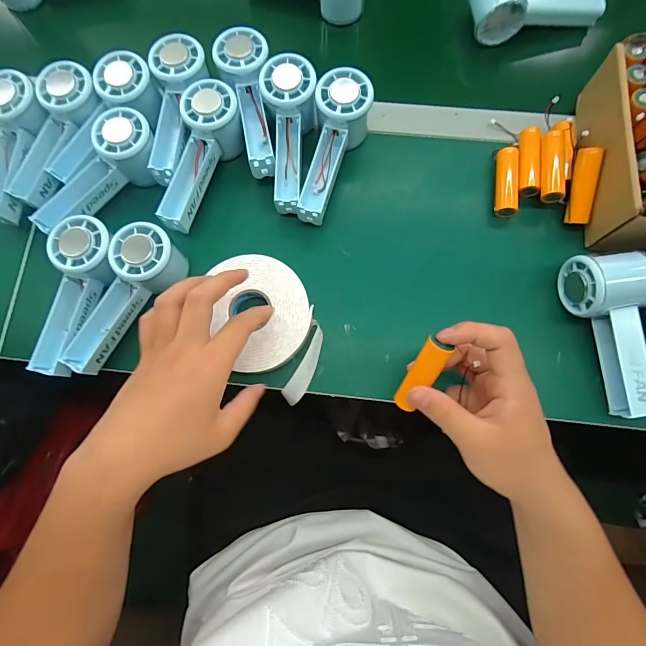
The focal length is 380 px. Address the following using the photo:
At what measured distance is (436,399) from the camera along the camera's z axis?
296 mm

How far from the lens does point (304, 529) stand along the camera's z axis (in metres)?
0.416

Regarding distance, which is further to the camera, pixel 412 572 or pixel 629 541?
pixel 629 541

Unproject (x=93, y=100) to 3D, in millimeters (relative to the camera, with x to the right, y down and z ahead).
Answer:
(-243, -235, 398)

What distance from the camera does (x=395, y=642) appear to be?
30.1 cm

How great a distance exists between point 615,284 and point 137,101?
19.37 inches

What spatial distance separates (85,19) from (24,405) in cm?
57.1

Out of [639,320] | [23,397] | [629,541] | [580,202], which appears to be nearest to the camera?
[639,320]

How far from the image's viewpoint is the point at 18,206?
0.406m

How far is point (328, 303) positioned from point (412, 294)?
0.088 metres

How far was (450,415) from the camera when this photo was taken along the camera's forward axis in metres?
0.294

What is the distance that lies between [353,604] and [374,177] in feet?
1.394

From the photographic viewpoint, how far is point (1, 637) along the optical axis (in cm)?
26.2

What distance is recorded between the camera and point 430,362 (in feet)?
0.974

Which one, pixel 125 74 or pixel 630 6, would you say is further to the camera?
pixel 630 6

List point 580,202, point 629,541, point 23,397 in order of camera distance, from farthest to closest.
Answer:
point 629,541 → point 23,397 → point 580,202

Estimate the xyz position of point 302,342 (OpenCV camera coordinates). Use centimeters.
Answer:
(-2.0, 1.9, 36.5)

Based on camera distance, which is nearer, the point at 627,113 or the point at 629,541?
the point at 627,113

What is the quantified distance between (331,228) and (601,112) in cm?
29.2

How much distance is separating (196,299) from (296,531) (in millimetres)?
286

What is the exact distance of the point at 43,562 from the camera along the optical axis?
0.274 meters

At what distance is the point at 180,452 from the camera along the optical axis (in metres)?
0.274

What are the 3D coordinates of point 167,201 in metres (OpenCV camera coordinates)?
(-0.159, -0.125, 0.386)
